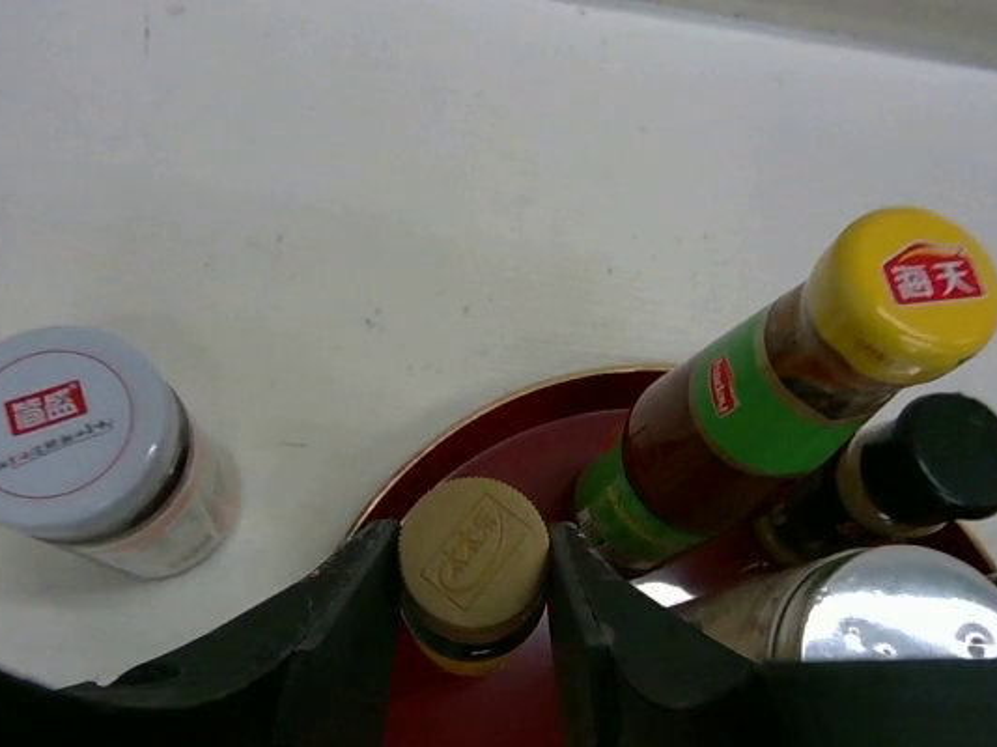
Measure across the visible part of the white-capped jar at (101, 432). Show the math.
True span ≈ 5.9 cm
Edges: (57, 544), (135, 350)
Span in the image = √((135 − 57)² + (544 − 350)²) = 209 px
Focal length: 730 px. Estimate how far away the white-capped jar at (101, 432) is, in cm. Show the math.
Depth = focal length × true span / span in the image = 730 × 5.9 / 209 = 20.6 cm
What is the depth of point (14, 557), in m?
0.28
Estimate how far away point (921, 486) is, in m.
0.22
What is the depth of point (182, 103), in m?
0.35
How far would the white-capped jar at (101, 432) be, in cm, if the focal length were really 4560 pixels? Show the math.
Depth = focal length × true span / span in the image = 4560 × 5.9 / 209 = 128.7 cm
